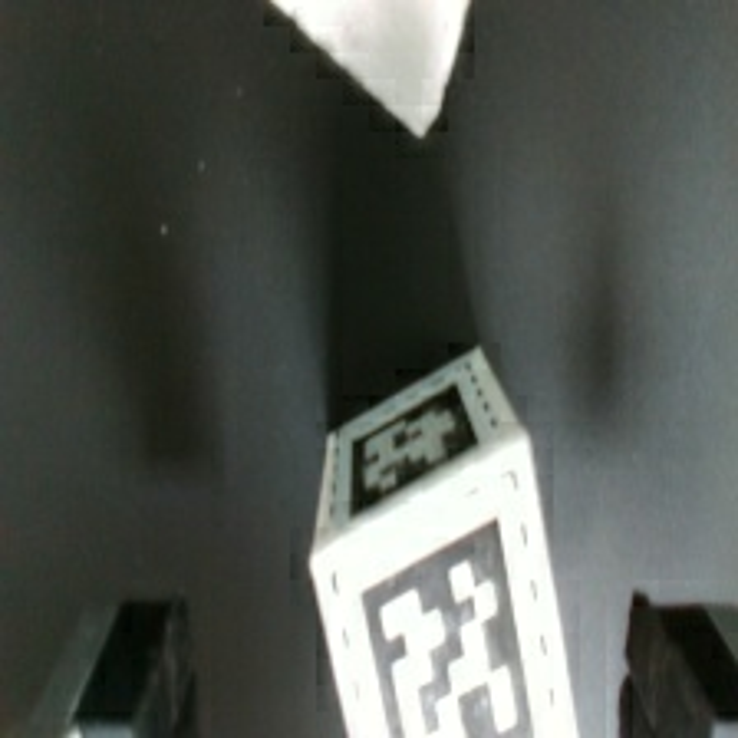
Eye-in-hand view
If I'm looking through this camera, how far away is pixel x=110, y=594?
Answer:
10 cm or so.
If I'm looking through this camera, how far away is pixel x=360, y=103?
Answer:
9 cm or so.
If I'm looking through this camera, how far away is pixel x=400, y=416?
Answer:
9 cm or so.
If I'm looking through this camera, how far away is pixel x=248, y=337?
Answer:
9 cm or so.
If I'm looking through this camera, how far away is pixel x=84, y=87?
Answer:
9 cm or so.
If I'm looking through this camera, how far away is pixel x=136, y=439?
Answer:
10 cm or so.
